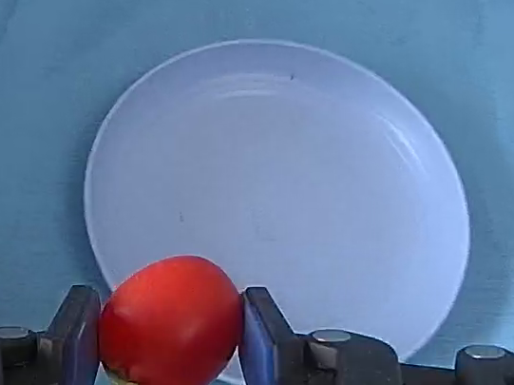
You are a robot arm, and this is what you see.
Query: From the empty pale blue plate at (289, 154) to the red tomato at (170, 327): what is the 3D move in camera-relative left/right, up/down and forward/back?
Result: 6.0 centimetres to the left, then 2.5 centimetres down, then 23.8 centimetres back
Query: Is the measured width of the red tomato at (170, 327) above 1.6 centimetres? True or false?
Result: true
